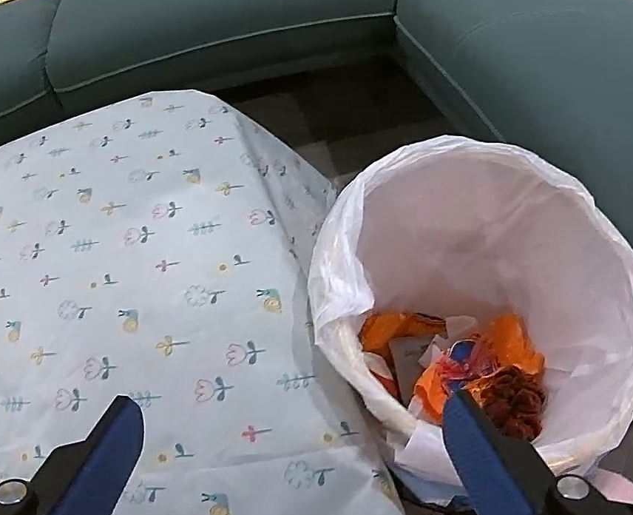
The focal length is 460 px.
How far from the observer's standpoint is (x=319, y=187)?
54.5cm

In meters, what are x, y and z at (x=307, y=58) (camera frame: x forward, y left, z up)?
(0.857, 0.015, 0.401)

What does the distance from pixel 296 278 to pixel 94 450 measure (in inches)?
9.23

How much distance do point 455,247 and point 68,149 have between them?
39.0cm

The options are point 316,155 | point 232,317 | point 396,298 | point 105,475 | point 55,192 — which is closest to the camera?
point 105,475

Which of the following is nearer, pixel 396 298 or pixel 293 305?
pixel 293 305

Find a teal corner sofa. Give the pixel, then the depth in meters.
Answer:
(213, 7), 0.715 meters

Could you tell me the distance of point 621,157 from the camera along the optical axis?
0.487 meters

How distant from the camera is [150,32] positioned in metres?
0.696

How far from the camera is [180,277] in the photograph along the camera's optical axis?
1.008ft

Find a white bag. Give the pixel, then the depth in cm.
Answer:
[492,206], 37.9 cm

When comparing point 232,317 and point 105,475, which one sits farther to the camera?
point 232,317

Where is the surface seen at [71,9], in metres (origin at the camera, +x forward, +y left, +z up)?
(0.715, 0.478, 0.501)

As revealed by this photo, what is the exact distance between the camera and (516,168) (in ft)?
1.129

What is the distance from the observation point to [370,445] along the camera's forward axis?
0.247m

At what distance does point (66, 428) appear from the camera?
0.792 feet

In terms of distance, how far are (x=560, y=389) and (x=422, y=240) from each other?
187mm

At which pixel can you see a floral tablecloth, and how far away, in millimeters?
(29,310), 289 millimeters

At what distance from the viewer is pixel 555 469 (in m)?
0.210
